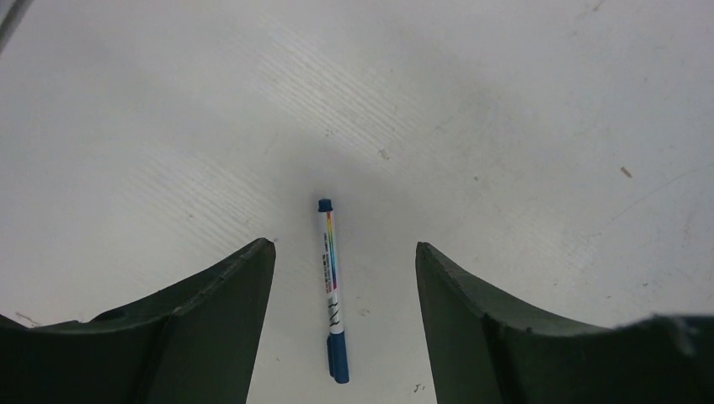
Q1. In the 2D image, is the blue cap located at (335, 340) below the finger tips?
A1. yes

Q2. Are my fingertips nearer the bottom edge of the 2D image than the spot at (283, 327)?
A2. no

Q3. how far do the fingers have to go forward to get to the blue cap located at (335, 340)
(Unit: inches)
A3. 0.6 inches

